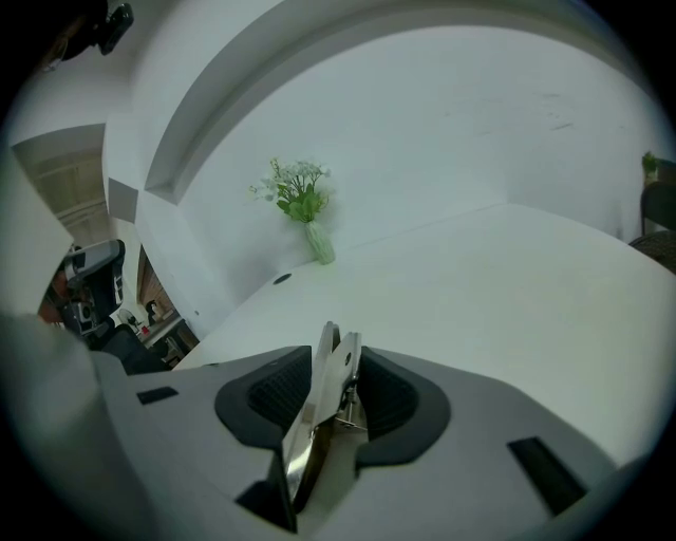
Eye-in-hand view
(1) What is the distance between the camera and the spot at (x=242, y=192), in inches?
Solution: roughly 20.2 inches
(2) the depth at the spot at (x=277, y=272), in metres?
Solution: roughly 0.623 metres
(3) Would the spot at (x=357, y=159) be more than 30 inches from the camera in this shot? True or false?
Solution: false
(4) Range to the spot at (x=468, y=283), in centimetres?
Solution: roughly 17.4 centimetres
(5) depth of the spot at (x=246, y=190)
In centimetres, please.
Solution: roughly 50.4 centimetres
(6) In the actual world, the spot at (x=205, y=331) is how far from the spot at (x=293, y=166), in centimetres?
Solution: roughly 100.3 centimetres
